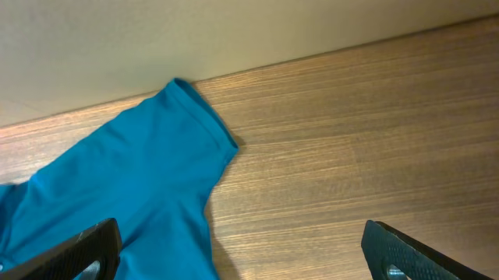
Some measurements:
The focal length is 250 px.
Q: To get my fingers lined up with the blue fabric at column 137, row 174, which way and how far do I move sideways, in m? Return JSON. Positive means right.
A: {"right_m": -0.165}
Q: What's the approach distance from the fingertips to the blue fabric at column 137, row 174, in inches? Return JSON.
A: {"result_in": 9.7}
